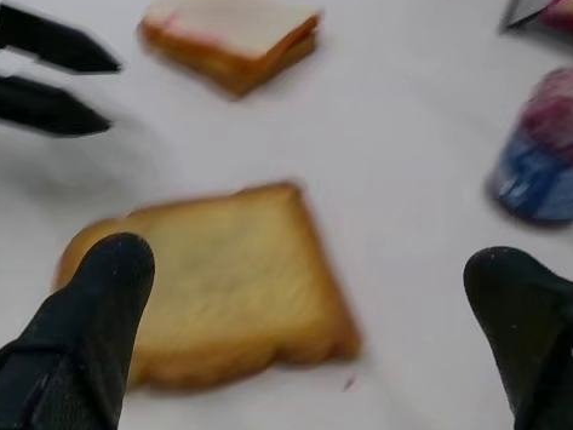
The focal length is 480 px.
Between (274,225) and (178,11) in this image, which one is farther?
(178,11)

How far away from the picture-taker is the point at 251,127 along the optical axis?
14.10 inches

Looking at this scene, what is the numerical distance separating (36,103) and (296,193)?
0.154 meters

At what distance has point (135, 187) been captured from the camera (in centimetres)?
30.6

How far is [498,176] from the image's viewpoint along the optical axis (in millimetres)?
298

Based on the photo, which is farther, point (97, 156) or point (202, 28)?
point (202, 28)

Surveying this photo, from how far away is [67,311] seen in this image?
70mm

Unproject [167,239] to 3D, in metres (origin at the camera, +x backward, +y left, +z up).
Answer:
(-0.254, 0.064, -0.013)

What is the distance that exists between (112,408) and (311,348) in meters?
0.155

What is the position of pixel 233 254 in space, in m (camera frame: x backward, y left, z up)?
(-0.247, 0.028, -0.021)

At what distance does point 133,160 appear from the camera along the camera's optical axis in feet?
1.064

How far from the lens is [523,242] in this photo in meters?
0.288

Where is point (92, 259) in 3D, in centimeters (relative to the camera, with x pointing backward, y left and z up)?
(-8.6, 3.6, -0.8)

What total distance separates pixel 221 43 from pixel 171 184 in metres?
0.141

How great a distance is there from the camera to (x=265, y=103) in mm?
382

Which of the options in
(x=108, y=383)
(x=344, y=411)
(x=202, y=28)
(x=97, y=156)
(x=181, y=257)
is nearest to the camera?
(x=108, y=383)

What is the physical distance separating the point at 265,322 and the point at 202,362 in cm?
3.4

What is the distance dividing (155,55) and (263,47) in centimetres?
11.1

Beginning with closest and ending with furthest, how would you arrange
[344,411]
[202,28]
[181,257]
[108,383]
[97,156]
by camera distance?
[108,383] → [344,411] → [181,257] → [97,156] → [202,28]

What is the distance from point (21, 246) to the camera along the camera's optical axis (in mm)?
267

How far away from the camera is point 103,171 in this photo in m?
0.314

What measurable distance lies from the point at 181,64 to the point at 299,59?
0.105 metres

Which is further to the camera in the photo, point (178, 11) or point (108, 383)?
point (178, 11)
